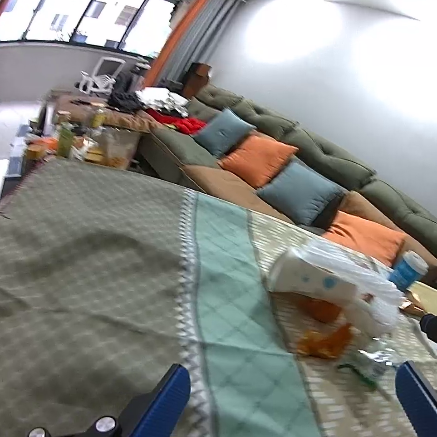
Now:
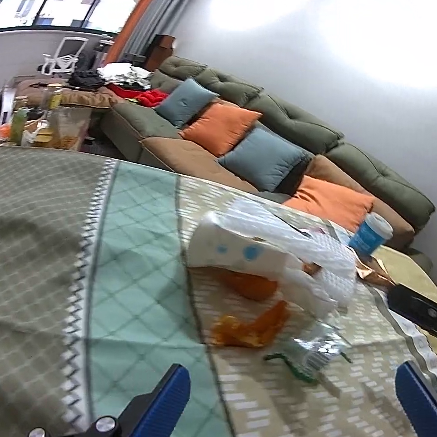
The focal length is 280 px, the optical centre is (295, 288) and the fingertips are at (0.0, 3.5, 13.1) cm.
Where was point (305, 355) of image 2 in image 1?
[372, 364]
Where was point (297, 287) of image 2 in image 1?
[359, 313]
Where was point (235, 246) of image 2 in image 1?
[316, 277]
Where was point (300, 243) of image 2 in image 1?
[367, 277]
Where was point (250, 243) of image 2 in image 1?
[328, 275]
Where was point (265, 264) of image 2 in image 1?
[339, 293]
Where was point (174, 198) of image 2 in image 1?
[248, 231]
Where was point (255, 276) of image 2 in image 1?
[326, 302]
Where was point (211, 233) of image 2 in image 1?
[296, 265]
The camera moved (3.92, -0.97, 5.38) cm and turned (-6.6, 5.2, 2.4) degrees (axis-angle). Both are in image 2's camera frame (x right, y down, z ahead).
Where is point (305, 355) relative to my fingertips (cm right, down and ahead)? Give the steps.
Same point in image 1: (372, 364)
Lens distortion: too large to triangulate
Depth by eye ≈ 18.9 cm
Right of the camera = (x - centre x) · depth / focal length = (305 - 295) · 18.9 / 280 = 0.7 cm
Down from the camera = (y - centre y) · depth / focal length = (355 - 288) · 18.9 / 280 = 4.5 cm
From the fingertips = (right, down, depth) - fingertips = (0.7, 4.5, 18.9) - (0.0, 3.5, 13.1) = (0.7, 1.0, 5.8) cm
If I closed now, would that point be between the fingertips? no
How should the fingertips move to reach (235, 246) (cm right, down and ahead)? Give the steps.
Same point in image 1: (316, 277)
Lens distortion: small
Corrected for the turn = (316, 277) rotated by (6.6, -5.2, -2.4) degrees = (289, 244)
Disparity in x = 289 - 235 = 54 px
Pixels from centre = 289 - 295 = -6 px
Depth = (focal length · move right - pixels from centre · move ahead) / disparity = (280 · 3.92 - (-6) · 5.38) / 54 = (1097.6 - (-32.28)) / 54 = 1129.88 / 54 = 20.9 cm
Right of the camera = (x - centre x) · depth / focal length = (235 - 295) · 20.9 / 280 = -4.5 cm
Down from the camera = (y - centre y) · depth / focal length = (246 - 288) · 20.9 / 280 = -3.1 cm
From the fingertips = (right, down, depth) - fingertips = (-4.5, -3.1, 20.9) - (0.0, 3.5, 13.1) = (-4.5, -6.6, 7.8) cm
If I closed now, would that point be between the fingertips? no
